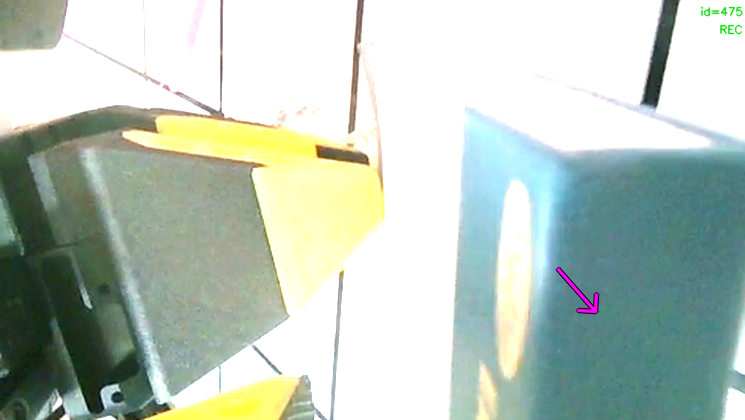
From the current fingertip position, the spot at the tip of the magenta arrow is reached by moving 1.2 centimeters to the right, 4.4 centimeters up and 3.3 centimeters back.
